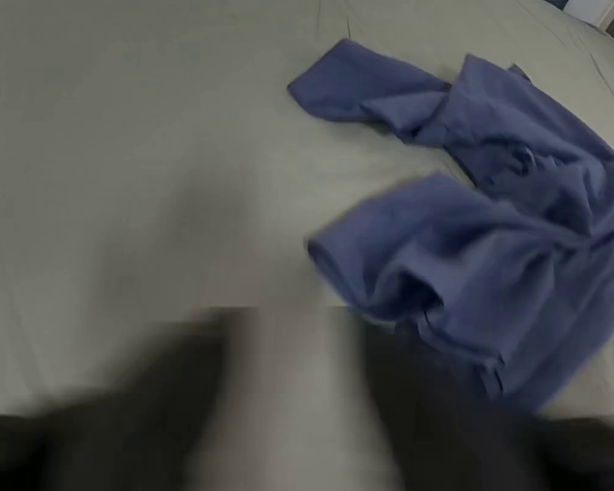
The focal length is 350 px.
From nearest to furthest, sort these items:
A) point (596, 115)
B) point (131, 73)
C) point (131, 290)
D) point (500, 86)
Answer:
point (131, 290) < point (131, 73) < point (500, 86) < point (596, 115)

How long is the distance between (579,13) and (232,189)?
1.00m

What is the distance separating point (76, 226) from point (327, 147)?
0.15 m

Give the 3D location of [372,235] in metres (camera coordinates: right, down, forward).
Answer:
(0.036, -0.005, 0.189)

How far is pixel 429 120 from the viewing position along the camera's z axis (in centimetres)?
22.3

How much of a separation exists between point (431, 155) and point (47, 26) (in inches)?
12.57

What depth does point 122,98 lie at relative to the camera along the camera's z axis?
0.18 m

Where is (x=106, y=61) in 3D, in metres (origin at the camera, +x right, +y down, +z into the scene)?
(-0.141, -0.121, 0.189)

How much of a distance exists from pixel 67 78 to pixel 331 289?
8.53 inches

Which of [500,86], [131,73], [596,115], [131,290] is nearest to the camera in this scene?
[131,290]

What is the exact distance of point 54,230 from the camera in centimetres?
15.0

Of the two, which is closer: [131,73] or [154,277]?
[154,277]

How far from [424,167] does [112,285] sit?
203 millimetres

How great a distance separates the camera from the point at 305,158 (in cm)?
20.4

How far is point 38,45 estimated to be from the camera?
0.582ft

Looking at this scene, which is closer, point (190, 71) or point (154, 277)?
point (154, 277)

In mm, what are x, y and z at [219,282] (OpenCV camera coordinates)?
(-42, 19, 167)

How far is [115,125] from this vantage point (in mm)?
177

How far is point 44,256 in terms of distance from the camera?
144mm

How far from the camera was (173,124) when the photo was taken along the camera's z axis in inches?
7.38

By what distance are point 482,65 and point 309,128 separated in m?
0.17

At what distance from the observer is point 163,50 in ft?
0.67
